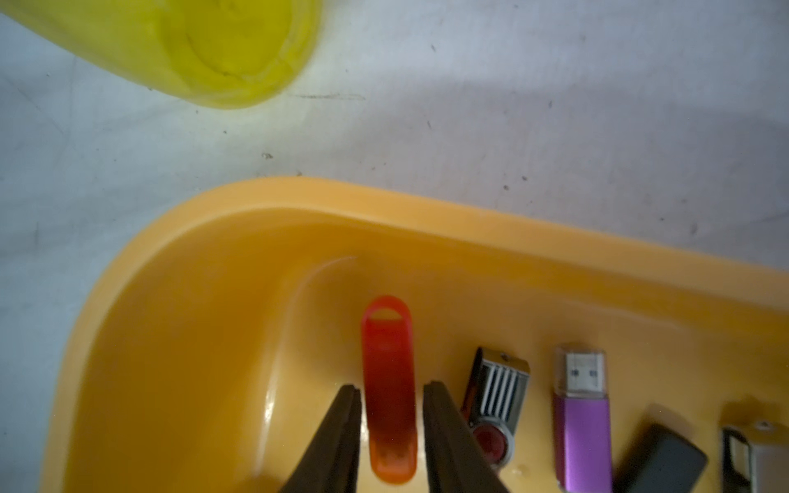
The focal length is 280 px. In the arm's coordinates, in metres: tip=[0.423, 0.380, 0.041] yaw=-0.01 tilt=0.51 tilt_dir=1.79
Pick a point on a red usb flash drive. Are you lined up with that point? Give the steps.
Red usb flash drive: pixel (386, 341)
Spot straight below the gripper: (391, 399)
Gap right in the picture: about -0.001 m
Gap up in the picture: about 0.020 m
Picture right, in the arm's axes = (cos(yaw), sin(yaw)) = (cos(-0.01), sin(-0.01)) = (1.000, -0.010)
Picture up, in the arm's axes = (-sin(yaw), cos(yaw)) = (0.010, 1.000)
Move = gap right * picture right + gap up * picture up = -0.001 * (1.000, -0.010) + 0.020 * (0.010, 1.000) = (-0.001, 0.020) m
Target = tip + move = (0.423, 0.380) + (-0.001, 0.020) = (0.422, 0.400) m
Length of the move = sqrt((-0.001)^2 + 0.020^2) = 0.02002 m
Lined up (within 0.02 m)? 0.02002 >= 0.02, so no
